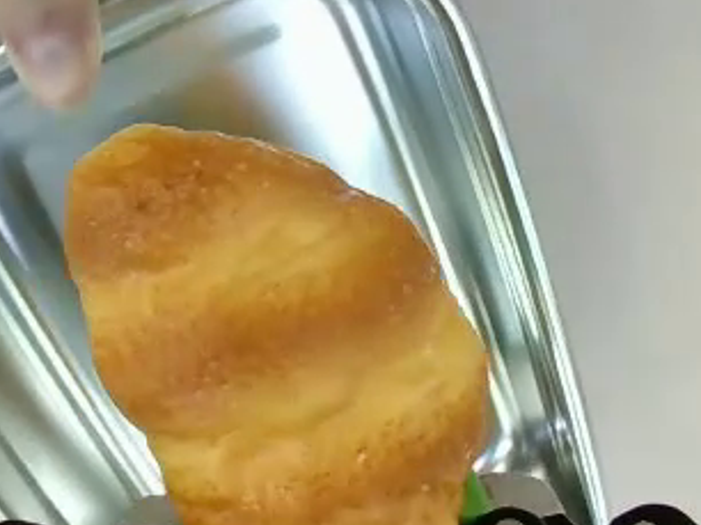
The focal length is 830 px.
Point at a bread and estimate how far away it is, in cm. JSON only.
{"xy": [276, 413], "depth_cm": 9.6}
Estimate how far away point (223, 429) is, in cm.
9.7
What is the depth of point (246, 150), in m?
0.102
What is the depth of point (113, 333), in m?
0.098
